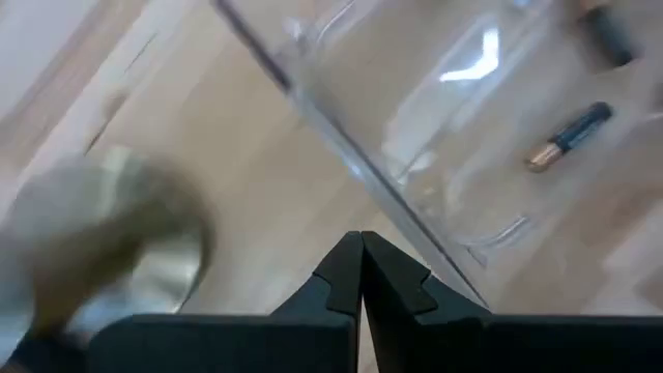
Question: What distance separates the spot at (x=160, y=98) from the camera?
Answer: 0.179 m.

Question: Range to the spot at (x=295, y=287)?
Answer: 0.189 m.

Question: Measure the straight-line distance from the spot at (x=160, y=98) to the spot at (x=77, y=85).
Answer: 0.046 m.

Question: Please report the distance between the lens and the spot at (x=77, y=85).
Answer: 0.179 m.

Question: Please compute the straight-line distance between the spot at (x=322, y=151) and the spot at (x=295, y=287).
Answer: 0.077 m.

